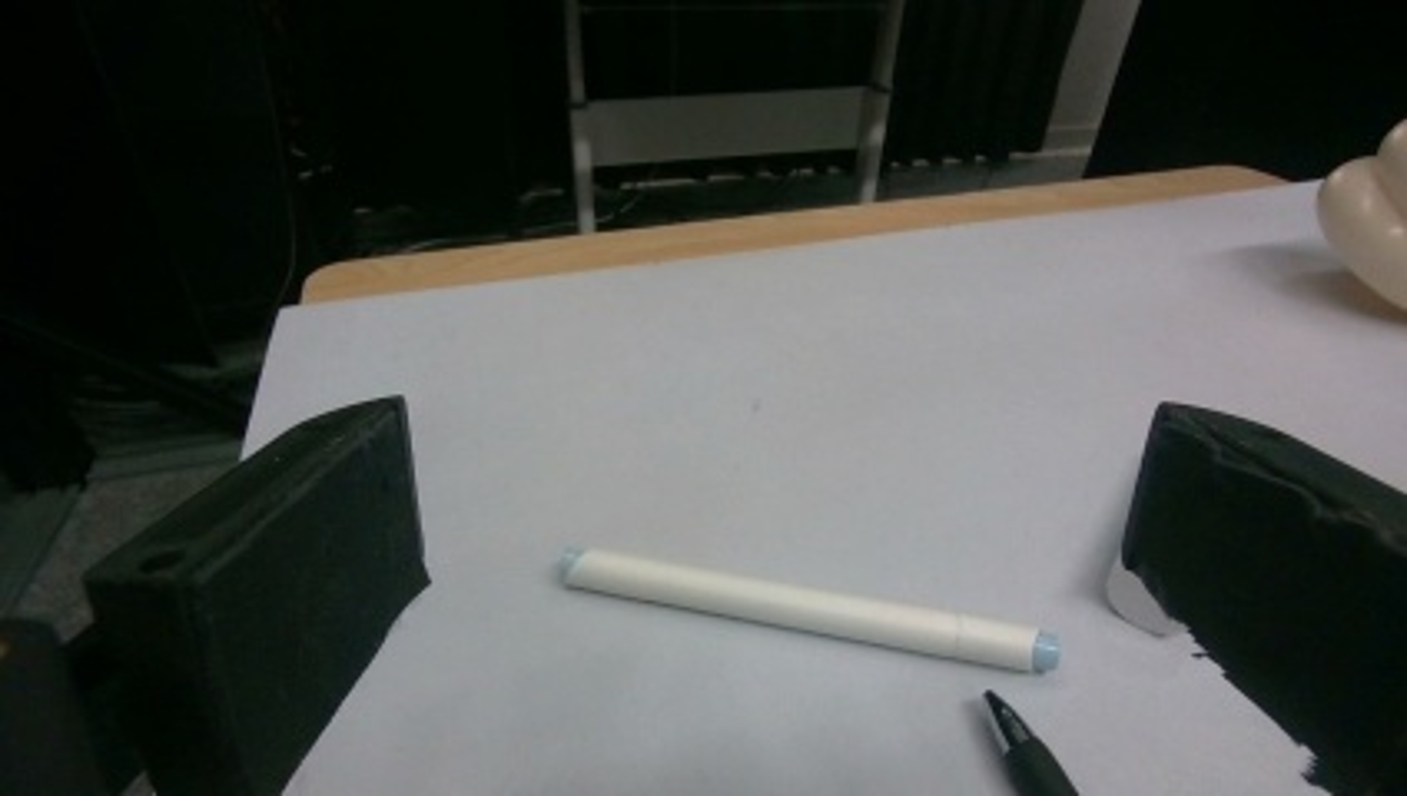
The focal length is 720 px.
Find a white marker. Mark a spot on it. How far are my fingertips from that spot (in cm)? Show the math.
Where the fingertips would meet: pixel (764, 447), depth ≈ 11.4 cm
White marker: pixel (804, 608), depth ≈ 21.3 cm
Ahead = object depth - fingertip depth = 21.3 - 11.4 = 9.9 cm
Right of the fingertips ≈ 2.0 cm
Down from the fingertips ≈ 5.4 cm
Distance = sqrt(ahead^2 + right^2 + down^2) = sqrt(9.9^2 + 2.0^2 + 5.4^2) = 11.5 cm
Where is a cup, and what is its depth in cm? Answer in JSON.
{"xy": [1368, 207], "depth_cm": 37.9}
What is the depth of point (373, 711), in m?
0.193
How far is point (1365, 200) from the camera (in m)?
0.380
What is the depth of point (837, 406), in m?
0.311
